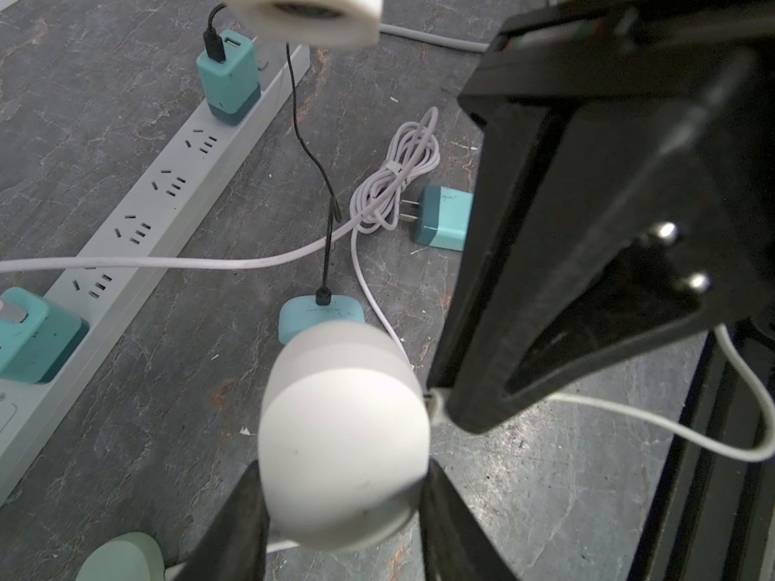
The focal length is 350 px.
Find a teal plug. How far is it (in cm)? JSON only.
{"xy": [23, 352], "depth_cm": 17.8}
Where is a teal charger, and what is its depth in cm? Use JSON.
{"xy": [230, 79], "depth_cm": 24.5}
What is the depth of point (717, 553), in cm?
21.7
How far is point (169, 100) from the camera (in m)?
0.33
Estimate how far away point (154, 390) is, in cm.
23.9
